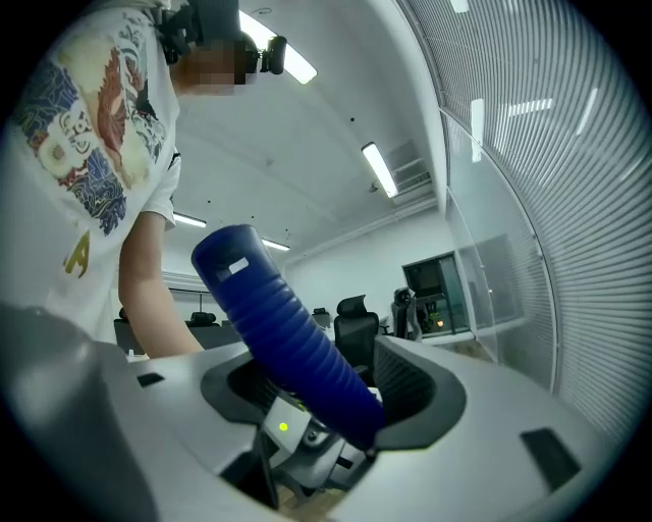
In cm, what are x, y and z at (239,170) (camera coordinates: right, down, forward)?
(-169.8, -169.5, 240.0)

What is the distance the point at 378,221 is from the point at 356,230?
685 mm

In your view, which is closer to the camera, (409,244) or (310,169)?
(310,169)

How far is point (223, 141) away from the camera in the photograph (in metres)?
1.81

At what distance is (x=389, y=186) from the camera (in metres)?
2.41

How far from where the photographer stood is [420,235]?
130.94 inches

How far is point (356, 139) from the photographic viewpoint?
88.79 inches

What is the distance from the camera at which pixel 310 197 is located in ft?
11.08

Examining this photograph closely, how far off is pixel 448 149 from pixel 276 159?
262.4cm

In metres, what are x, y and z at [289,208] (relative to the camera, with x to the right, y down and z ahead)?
(-0.985, -1.279, 3.573)

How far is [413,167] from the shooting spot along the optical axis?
8.621 feet

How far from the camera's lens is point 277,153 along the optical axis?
7.507ft

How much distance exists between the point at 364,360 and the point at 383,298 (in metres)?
2.76

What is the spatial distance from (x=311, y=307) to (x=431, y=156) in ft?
16.02

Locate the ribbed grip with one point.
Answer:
[296,337]

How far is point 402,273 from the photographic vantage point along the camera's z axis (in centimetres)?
345.5

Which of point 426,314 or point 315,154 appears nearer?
point 315,154

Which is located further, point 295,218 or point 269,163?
point 295,218
